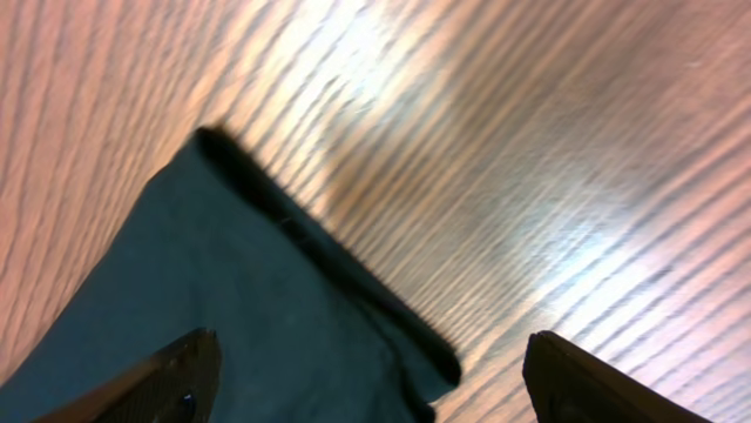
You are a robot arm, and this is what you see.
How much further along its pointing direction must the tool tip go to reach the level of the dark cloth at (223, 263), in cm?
7.9 centimeters.
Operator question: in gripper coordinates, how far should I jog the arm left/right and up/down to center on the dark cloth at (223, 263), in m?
0.070 meters to the left / 0.026 meters down.
